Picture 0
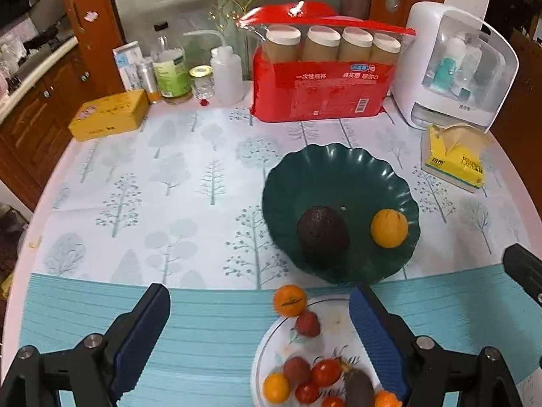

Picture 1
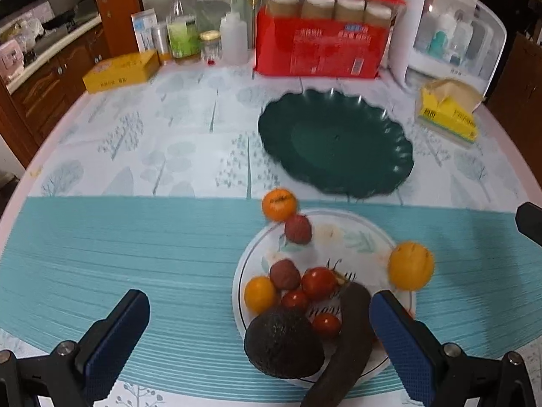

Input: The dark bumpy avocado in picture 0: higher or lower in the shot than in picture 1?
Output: Higher.
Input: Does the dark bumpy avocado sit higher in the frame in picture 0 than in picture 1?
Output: Yes.
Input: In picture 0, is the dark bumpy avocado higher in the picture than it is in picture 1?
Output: Yes.
